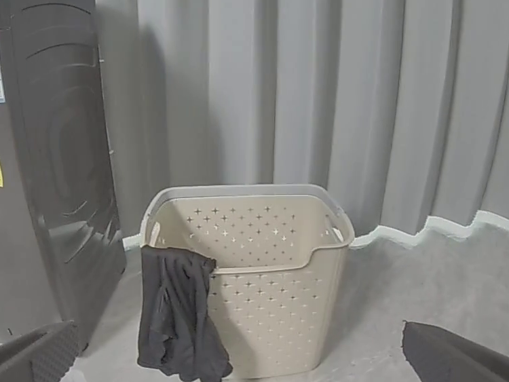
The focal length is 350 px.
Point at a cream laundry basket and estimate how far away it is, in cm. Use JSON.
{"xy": [279, 241], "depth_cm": 83.0}
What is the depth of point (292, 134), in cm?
108.7
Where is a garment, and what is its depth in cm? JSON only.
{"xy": [180, 342], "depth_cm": 54.6}
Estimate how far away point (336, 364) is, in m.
0.702
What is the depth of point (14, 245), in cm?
59.7
